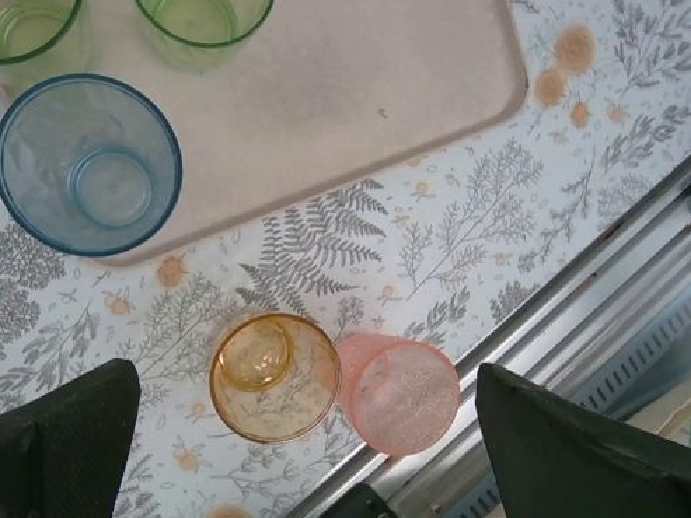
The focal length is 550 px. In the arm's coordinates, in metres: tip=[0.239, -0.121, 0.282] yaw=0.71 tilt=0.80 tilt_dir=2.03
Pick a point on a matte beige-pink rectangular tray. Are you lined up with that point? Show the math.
Matte beige-pink rectangular tray: pixel (376, 65)
Where the gripper would land, going straight down: (220, 293)
Error right in the image ≈ 0.124 m
Error up in the image ≈ 0.175 m
Image right, in the arm's axes = (cos(yaw), sin(yaw)) = (cos(0.71), sin(0.71)) = (0.758, 0.652)
Image up, in the arm's axes = (-sin(yaw), cos(yaw)) = (-0.652, 0.758)
Move = error right × image right + error up × image up = 0.124 × (0.758, 0.652) + 0.175 × (-0.652, 0.758) = (-0.020, 0.213) m
New position = tip + move = (0.239, -0.121) + (-0.020, 0.213) = (0.219, 0.092) m
Distance to move = √((-0.020)² + 0.213²) = 0.214 m
Lined up (within 0.02 m)? 0.214 ≥ 0.02, so no
